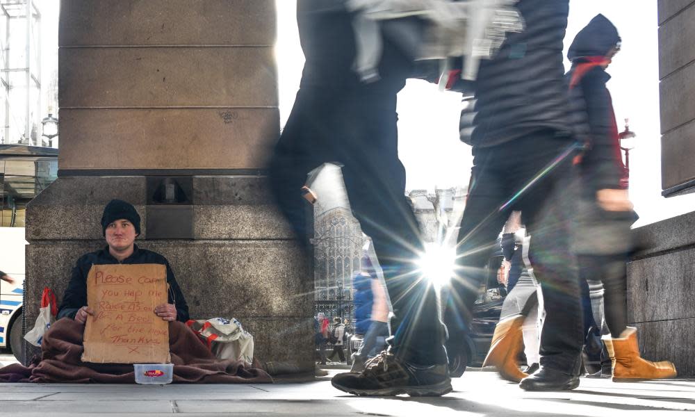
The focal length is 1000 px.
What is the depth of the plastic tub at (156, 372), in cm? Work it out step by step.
Edges: (134, 374), (173, 373)
Actual span ≈ 19.4 cm
Span in pixels = √((173 - 134)² + (374 - 373)²) = 39 px
Distance from the camera = focal length · actual span / span in pixels = 1000 · 19.4 / 39 = 497.4 cm
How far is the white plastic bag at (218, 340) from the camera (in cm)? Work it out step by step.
Edges: (186, 323), (252, 364)
Actual span ≈ 43.3 cm
Span in pixels = √((252 - 186)² + (364 - 323)²) = 78 px
Distance from the camera = focal length · actual span / span in pixels = 1000 · 43.3 / 78 = 555.1 cm
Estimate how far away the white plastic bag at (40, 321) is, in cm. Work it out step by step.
Edges: (53, 291), (31, 344)
Actual span ≈ 32.7 cm
Span in pixels = √((53 - 31)² + (344 - 291)²) = 57 px
Distance from the camera = focal length · actual span / span in pixels = 1000 · 32.7 / 57 = 573.7 cm
